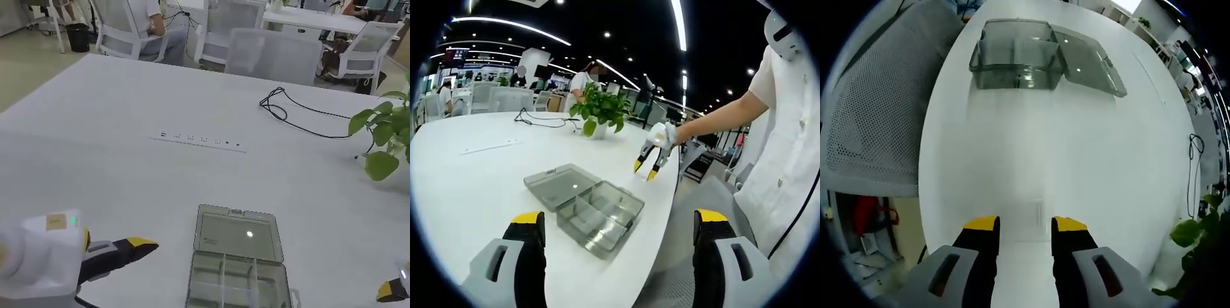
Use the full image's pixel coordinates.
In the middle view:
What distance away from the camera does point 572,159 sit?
472mm

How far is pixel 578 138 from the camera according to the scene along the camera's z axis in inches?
27.21

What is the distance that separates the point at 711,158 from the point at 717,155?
0.685 feet

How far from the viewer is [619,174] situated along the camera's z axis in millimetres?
483

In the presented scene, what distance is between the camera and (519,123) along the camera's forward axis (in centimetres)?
61.9

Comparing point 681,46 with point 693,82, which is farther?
point 693,82

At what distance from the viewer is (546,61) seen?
13.013 feet

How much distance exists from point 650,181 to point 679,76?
4645 millimetres

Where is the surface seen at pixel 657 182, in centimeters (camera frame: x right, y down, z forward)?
(15.4, 11.5, 51.3)

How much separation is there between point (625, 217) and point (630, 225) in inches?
2.62

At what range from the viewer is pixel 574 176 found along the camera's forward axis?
343mm

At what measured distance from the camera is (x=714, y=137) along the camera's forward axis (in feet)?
9.087

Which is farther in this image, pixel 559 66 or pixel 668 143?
pixel 559 66

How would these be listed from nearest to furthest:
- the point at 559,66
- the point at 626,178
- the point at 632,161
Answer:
the point at 626,178, the point at 632,161, the point at 559,66

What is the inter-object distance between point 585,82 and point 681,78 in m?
3.862

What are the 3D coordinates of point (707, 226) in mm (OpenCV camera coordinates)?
(64, 53, 71)

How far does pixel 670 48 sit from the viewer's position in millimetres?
2460
